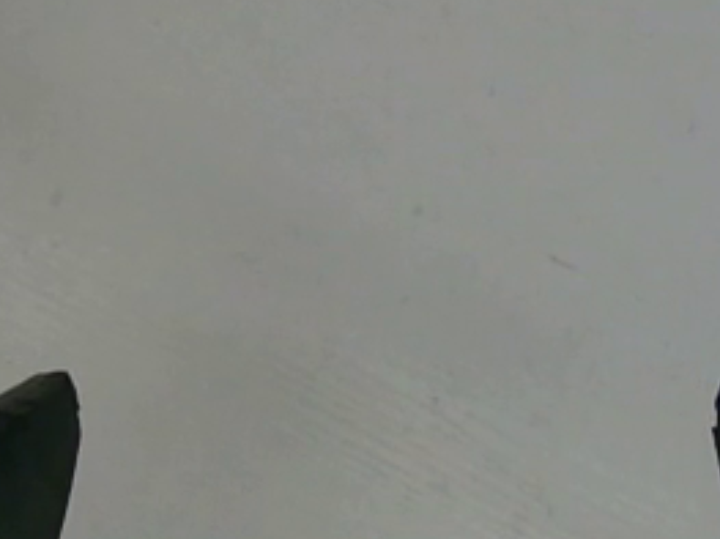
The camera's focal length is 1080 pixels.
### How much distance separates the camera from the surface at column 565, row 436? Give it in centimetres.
40.5 centimetres

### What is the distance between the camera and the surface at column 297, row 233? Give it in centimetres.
42.6 centimetres

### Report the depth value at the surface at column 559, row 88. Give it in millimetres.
453 millimetres

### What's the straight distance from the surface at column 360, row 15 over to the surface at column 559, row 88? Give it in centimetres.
9.1 centimetres

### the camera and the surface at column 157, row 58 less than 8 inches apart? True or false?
false

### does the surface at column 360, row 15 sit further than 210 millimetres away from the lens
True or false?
true

